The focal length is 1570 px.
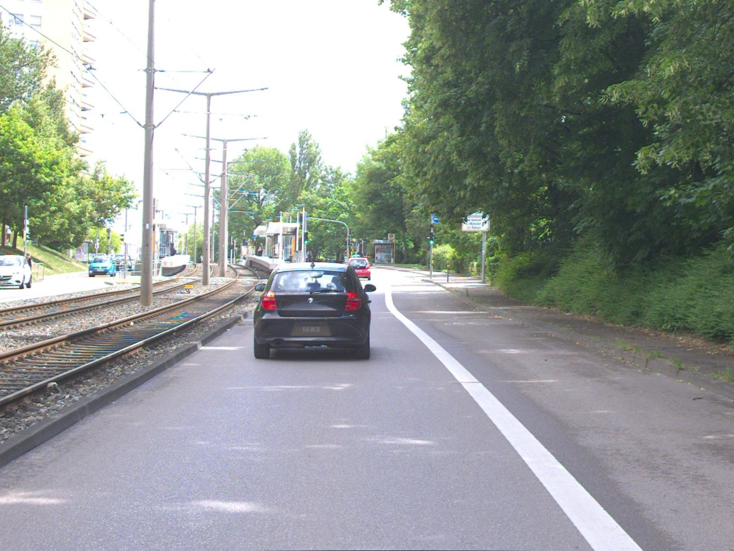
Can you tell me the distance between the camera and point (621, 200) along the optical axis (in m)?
35.5

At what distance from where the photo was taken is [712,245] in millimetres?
30928

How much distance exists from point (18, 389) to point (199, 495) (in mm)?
8951

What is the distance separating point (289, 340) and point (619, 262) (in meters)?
18.7

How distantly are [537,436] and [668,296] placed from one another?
16.4m

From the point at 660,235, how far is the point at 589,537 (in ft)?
89.3

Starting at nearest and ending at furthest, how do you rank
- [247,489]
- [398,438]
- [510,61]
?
[247,489] < [398,438] < [510,61]

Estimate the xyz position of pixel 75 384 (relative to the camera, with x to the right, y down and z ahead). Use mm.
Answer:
(-3421, 1262, 18490)

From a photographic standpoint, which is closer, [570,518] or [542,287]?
[570,518]

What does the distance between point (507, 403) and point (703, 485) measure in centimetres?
584

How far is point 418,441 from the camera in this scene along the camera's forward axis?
13.0 m

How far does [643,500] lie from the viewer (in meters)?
9.91

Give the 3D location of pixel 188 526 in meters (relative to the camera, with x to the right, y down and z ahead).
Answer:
(-1.00, 1.40, 8.86)

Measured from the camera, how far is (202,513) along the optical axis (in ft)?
30.3

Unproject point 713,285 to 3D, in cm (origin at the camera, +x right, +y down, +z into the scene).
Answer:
(584, 17, 2645)

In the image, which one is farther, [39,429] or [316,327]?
[316,327]

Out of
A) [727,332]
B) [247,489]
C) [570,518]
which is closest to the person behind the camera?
[570,518]

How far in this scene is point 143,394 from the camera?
1687cm

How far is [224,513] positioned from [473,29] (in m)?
22.1

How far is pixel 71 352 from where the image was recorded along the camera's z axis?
81.8 ft

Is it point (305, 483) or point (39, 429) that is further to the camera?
point (39, 429)

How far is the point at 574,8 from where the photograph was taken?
3054 cm

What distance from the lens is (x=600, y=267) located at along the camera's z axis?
39.8 m
